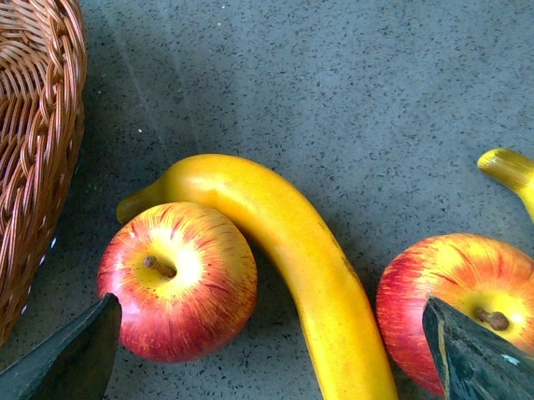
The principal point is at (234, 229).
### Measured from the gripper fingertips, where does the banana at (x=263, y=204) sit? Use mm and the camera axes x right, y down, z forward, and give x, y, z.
[6, -33, 87]

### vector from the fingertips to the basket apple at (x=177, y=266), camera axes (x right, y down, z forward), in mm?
[-33, -5, 57]

